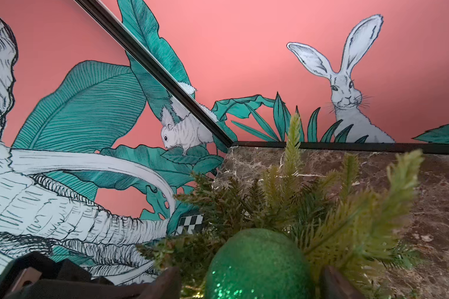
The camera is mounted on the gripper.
Q1. Tell me the gap between the fingertips and the glittery green ball at 260,285. Roughly is fine.
A1. roughly 11 mm

